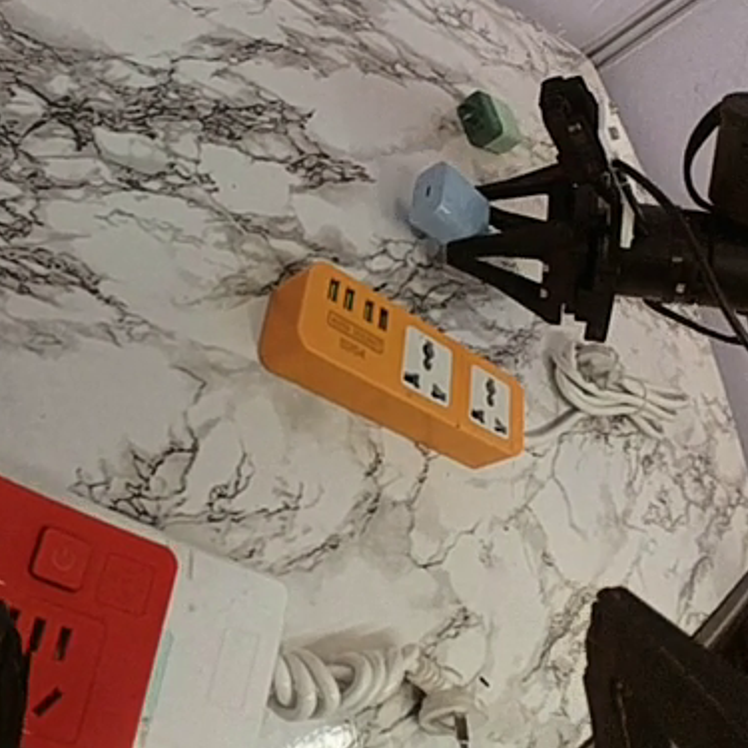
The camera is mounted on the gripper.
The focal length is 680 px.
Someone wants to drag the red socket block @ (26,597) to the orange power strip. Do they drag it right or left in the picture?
right
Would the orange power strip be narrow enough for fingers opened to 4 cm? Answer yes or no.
No.
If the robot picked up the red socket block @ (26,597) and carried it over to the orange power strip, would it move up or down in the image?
up
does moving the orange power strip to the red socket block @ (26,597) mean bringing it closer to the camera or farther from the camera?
closer
